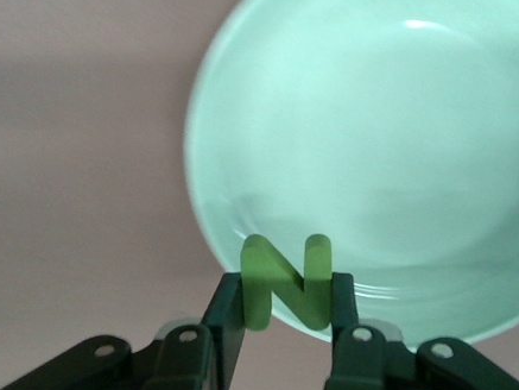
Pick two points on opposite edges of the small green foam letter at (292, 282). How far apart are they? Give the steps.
True size: about 2.9 cm
Opposite edges: (242, 282), (330, 282)
Apparent size = 330 - 242 = 88 px
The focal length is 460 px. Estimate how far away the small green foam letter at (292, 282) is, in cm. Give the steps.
Depth = focal length * true size / apparent size = 460 * 2.9 / 88 = 15.2 cm
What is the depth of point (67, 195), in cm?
22.8
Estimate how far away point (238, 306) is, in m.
0.147
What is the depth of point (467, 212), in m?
0.233
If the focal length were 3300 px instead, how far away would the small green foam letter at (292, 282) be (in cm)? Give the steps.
Depth = focal length * true size / apparent size = 3300 * 2.9 / 88 = 108.8 cm
